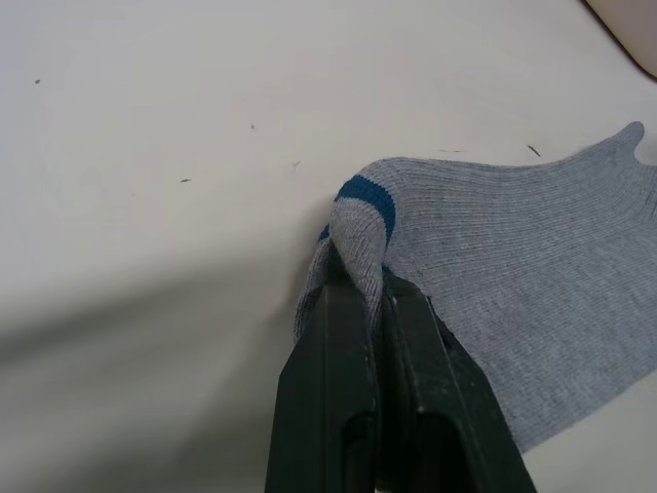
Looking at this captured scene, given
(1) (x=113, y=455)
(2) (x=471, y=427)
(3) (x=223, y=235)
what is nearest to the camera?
(2) (x=471, y=427)

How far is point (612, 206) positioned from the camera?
0.16 metres

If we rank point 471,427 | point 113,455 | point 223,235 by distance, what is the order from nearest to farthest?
point 471,427 → point 113,455 → point 223,235

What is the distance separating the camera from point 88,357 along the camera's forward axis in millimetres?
92

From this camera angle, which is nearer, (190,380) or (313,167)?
(190,380)

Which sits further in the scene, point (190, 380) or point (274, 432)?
point (190, 380)

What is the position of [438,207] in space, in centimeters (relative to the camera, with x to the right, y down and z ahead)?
(3.0, -1.0, 11.1)

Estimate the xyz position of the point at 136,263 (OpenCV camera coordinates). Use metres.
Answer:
(-0.050, 0.005, 0.104)

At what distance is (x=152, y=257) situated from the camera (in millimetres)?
106

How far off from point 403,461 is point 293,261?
65 mm

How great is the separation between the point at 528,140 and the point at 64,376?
198mm

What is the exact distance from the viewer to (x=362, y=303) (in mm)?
75

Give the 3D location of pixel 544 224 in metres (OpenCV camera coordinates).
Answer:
(0.072, -0.007, 0.134)

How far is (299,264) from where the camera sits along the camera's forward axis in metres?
0.11

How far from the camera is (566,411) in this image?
0.10 meters

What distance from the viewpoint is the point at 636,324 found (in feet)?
0.43

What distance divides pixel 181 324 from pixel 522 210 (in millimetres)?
108

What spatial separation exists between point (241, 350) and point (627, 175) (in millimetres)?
178

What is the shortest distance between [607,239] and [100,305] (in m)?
0.17

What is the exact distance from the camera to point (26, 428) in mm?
83

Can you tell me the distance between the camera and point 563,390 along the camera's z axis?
0.11m

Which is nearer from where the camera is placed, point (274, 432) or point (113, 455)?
point (274, 432)

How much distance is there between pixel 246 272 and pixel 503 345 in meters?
0.07
